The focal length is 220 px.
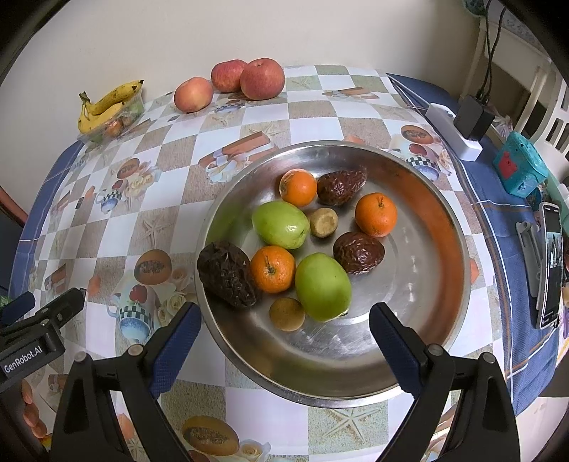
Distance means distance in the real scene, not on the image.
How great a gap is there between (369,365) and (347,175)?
6.69 inches

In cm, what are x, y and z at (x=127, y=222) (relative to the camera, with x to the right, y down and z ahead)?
(-20.4, -2.9, 23.3)

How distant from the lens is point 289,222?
0.172m

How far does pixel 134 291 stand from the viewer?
191mm

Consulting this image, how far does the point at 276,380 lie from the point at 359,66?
580 millimetres

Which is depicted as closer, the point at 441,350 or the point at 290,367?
the point at 441,350

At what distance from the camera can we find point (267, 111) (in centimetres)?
28.4

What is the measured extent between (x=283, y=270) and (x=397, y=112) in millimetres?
308

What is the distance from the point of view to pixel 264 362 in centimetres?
13.9

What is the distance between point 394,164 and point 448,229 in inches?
3.34

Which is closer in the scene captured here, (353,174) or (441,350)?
(441,350)

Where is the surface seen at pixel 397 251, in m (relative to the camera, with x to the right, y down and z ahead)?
(0.107, 0.006, 0.187)

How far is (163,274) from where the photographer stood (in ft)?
0.651

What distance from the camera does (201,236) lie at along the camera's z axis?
0.175 meters

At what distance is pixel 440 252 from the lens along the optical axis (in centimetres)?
16.9

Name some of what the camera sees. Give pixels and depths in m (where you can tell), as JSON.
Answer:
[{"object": "phone", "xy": [551, 266]}, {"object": "teal toy", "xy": [519, 168]}, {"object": "black adapter", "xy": [462, 128]}, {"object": "steel bowl", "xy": [441, 270], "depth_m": 0.163}]

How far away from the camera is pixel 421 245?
0.183 metres

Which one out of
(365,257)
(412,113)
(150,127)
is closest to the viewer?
(365,257)
